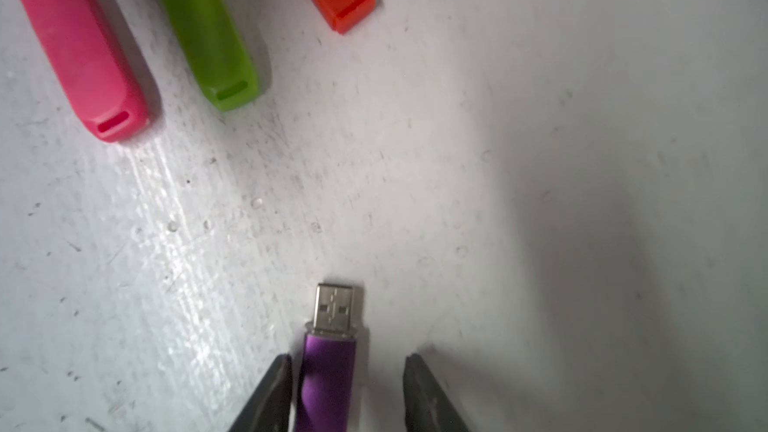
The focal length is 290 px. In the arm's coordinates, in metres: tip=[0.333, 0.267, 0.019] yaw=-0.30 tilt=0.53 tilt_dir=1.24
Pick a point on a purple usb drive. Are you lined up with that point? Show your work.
Purple usb drive: pixel (325, 379)
Where the gripper would land: (349, 371)
Gap right in the image ≈ -0.007 m
Gap up in the image ≈ -0.001 m
Image right, in the arm's axes = (cos(yaw), sin(yaw)) = (cos(-0.30), sin(-0.30)) = (0.955, -0.296)
Image up, in the arm's axes = (-sin(yaw), cos(yaw)) = (0.296, 0.955)
Move = gap right · image right + gap up · image up = -0.007 · (0.955, -0.296) + (-0.001) · (0.296, 0.955) = (-0.007, 0.001) m
Target = tip + move = (0.333, 0.267) + (-0.007, 0.001) = (0.326, 0.268) m
Distance to move = √((-0.007)² + 0.001²) = 0.007 m
Lined up (within 0.02 m)? 0.007 < 0.02, so yes
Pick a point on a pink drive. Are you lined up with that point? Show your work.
Pink drive: pixel (78, 41)
Where the gripper would land: (349, 371)
Gap right in the image ≈ -0.085 m
Gap up in the image ≈ 0.095 m
Image right, in the arm's axes = (cos(yaw), sin(yaw)) = (cos(-0.30), sin(-0.30)) = (0.955, -0.296)
Image up, in the arm's axes = (-sin(yaw), cos(yaw)) = (0.296, 0.955)
Move = gap right · image right + gap up · image up = -0.085 · (0.955, -0.296) + 0.095 · (0.296, 0.955) = (-0.053, 0.116) m
Target = tip + move = (0.333, 0.267) + (-0.053, 0.116) = (0.280, 0.383) m
Distance to move = √((-0.053)² + 0.116²) = 0.128 m
Lined up (within 0.02 m)? 0.128 ≥ 0.02, so no
